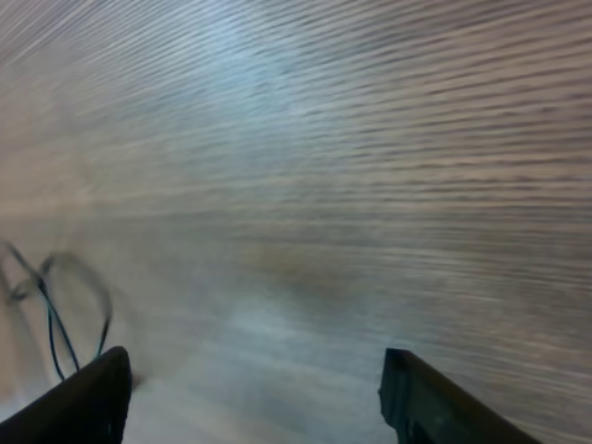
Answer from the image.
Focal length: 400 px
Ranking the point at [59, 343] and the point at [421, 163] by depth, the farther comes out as the point at [59, 343].
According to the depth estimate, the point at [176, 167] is 19.2 centimetres from the camera.
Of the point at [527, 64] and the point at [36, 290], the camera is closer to the point at [527, 64].
